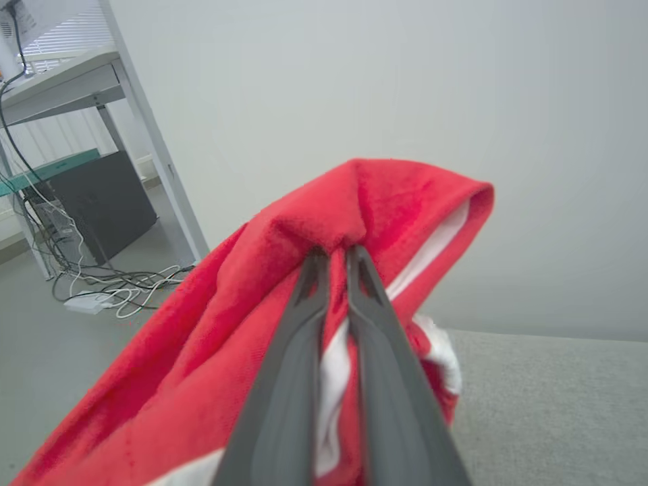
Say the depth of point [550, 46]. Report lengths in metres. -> 0.37 m
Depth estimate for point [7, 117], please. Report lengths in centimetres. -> 99 cm
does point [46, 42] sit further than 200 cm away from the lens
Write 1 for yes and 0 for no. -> 0
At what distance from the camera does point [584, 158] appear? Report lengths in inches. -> 16 in
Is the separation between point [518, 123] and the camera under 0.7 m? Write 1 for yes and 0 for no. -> 1
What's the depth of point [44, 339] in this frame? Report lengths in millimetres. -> 1128 mm
